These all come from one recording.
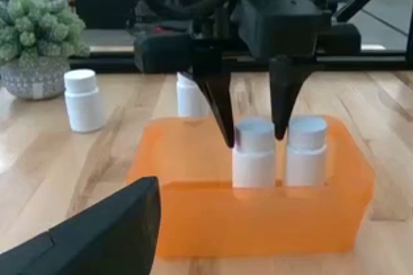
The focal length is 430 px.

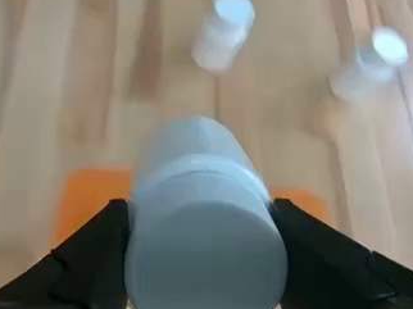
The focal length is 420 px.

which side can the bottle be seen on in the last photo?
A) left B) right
B
